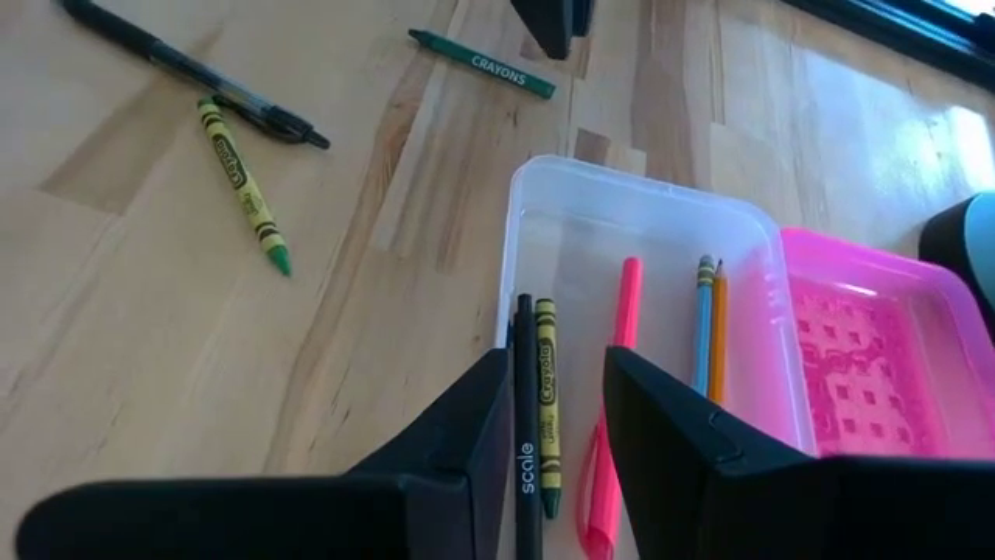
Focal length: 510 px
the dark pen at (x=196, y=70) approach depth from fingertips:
15 cm
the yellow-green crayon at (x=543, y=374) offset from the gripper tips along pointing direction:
9 cm
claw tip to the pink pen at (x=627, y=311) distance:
13 cm
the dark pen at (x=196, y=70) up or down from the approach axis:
up
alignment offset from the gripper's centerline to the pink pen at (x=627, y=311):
5 cm right, then 4 cm down
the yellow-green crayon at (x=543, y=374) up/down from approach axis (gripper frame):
5 cm down
